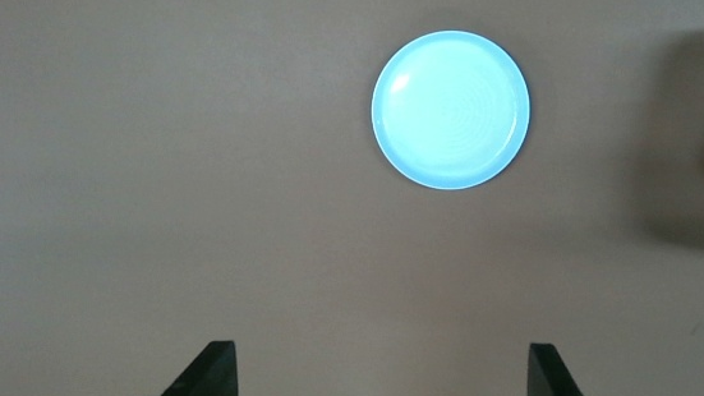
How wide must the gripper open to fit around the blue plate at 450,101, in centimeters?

My estimate is 18.5cm.

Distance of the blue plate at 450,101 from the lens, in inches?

23.3in from the camera.

